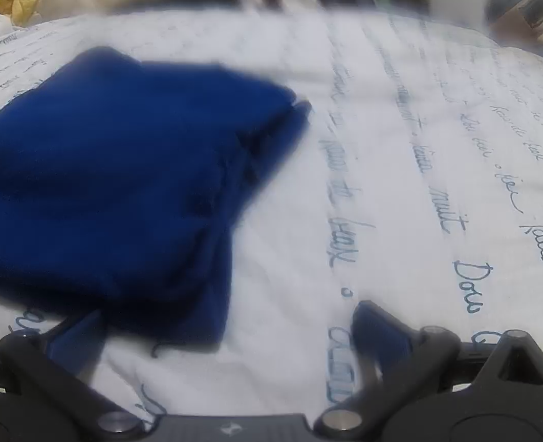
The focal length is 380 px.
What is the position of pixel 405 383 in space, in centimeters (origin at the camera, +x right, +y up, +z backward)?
(2.8, -3.2, -6.9)

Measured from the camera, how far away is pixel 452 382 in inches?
3.17

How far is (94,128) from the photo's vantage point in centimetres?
20.6

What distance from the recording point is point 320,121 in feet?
0.95

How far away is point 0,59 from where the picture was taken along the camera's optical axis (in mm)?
458

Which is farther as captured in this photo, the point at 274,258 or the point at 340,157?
the point at 340,157

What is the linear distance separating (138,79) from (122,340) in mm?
231

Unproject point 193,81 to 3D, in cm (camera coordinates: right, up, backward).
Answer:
(-6.0, 11.1, -28.5)

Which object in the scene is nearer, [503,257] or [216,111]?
[503,257]

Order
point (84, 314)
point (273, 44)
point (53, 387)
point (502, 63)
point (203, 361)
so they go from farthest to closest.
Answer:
point (502, 63), point (273, 44), point (203, 361), point (84, 314), point (53, 387)

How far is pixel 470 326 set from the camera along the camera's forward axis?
0.15 m

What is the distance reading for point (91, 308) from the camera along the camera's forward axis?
5.06 inches

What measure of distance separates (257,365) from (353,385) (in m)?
0.04

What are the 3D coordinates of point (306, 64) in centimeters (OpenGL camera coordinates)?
(4.3, 17.9, -41.3)

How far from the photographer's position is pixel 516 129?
32.7 cm

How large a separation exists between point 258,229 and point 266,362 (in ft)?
0.23

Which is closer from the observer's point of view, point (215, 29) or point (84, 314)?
point (84, 314)

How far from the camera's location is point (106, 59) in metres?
0.31

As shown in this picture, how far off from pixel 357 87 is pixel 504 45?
23.79 inches

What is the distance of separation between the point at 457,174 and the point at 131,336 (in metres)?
0.23

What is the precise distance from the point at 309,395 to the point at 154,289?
6.8 centimetres

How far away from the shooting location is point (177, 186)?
16.6cm

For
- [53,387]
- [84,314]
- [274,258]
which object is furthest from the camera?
[274,258]
